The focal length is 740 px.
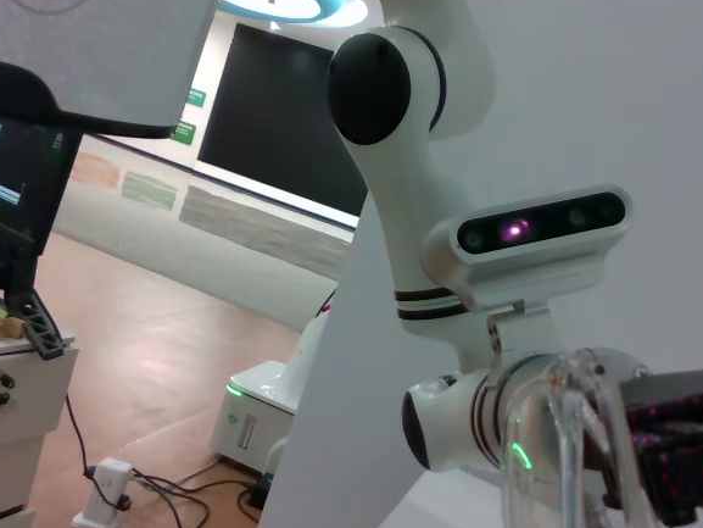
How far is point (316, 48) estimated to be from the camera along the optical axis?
18.959ft

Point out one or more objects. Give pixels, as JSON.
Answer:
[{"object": "glasses", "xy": [554, 445]}]

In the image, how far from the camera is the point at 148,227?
4532 millimetres

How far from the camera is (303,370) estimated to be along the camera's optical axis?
2.101 metres

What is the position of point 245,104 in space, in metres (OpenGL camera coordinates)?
(-0.861, 1.299, -6.019)

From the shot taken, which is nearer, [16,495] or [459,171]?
[459,171]

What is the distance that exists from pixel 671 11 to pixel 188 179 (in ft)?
18.203

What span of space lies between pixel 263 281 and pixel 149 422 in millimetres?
2056

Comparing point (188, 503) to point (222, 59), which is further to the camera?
point (222, 59)

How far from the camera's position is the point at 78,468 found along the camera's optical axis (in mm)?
1924

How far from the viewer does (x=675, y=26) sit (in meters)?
0.657

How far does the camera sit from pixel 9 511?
1.388 meters

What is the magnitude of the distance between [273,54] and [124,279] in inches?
113.08

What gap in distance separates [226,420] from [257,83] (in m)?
4.301

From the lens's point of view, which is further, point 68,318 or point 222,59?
point 222,59

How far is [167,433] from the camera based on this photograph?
89.17 inches

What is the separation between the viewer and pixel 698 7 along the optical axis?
0.649 meters

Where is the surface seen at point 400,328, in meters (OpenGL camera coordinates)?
(0.051, -0.067, -0.764)
